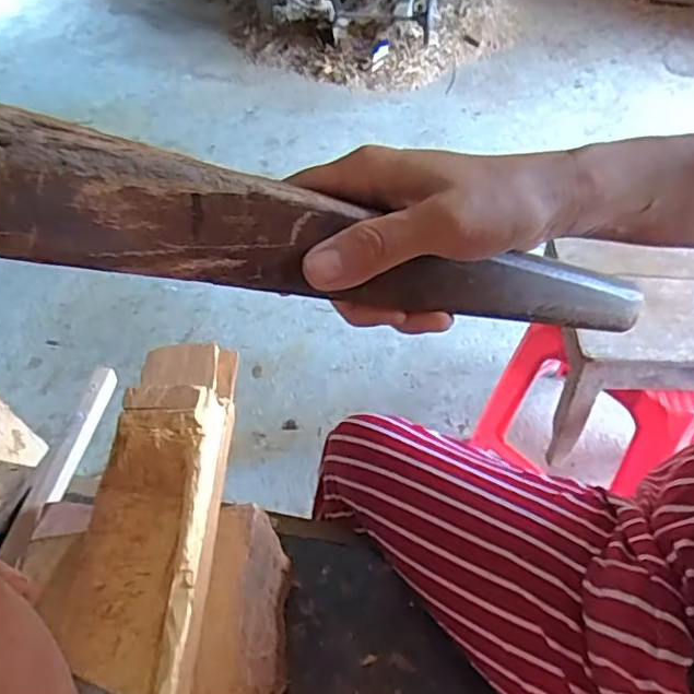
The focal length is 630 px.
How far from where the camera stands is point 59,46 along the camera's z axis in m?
2.381

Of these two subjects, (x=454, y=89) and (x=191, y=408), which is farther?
(x=454, y=89)

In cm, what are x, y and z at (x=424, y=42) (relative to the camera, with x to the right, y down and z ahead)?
(29.4, -116.5, 233.5)

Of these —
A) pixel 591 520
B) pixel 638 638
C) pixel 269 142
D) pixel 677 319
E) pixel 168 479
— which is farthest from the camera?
pixel 269 142

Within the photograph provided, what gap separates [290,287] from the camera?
0.837ft

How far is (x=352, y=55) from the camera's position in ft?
7.447

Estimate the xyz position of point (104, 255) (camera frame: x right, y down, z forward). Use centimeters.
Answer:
(-8.5, -3.2, 21.3)

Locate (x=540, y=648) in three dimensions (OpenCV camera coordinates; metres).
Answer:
(0.127, 0.199, 0.440)

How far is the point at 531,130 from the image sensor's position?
6.717 ft

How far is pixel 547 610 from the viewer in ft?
1.451

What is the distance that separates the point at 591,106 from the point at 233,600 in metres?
2.178

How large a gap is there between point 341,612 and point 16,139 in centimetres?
46.6

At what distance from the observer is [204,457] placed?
42.2 centimetres

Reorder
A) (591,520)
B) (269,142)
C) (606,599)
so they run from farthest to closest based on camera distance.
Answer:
(269,142), (591,520), (606,599)

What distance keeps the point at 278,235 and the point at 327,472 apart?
17.09 inches

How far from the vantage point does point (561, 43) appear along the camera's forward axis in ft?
7.778

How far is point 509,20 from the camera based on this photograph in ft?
8.326

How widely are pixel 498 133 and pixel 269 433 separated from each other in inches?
51.23

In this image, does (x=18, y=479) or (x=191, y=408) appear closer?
(x=191, y=408)

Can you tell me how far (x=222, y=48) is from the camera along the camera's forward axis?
2426 millimetres

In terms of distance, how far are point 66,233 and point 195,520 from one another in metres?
0.244

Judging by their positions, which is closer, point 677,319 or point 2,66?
point 677,319

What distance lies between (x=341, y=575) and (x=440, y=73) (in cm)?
211.2
